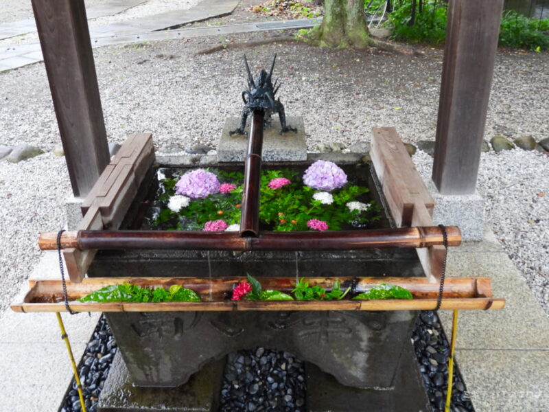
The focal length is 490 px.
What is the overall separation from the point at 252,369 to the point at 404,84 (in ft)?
18.2

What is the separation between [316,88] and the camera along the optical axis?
23.0 ft

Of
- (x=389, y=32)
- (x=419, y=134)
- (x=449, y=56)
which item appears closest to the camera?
(x=449, y=56)

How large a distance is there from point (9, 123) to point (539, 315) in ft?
20.0

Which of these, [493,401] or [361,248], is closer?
[361,248]

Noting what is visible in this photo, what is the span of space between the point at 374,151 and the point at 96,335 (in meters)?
2.07

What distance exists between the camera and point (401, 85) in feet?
23.2

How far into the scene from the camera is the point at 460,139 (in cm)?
334

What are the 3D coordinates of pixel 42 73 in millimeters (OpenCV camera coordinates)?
(-3863, -2208, 8156)

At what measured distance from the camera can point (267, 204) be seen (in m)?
2.91

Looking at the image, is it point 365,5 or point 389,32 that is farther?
point 365,5

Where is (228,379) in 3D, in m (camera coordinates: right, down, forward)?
(-0.24, 0.91, 2.56)

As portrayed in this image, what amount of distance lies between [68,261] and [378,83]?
603 centimetres

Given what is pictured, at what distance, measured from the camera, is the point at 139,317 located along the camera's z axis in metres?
2.10

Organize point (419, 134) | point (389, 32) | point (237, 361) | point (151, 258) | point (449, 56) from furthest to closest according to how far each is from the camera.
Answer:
point (389, 32)
point (419, 134)
point (449, 56)
point (237, 361)
point (151, 258)

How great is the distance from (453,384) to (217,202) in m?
1.64

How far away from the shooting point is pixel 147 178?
10.6 ft

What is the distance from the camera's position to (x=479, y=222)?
3570mm

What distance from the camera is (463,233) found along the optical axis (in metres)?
3.62

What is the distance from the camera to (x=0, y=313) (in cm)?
312

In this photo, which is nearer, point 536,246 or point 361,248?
point 361,248

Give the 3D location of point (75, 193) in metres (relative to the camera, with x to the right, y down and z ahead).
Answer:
(-1.48, -0.09, 3.65)

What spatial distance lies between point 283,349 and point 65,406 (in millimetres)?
1145
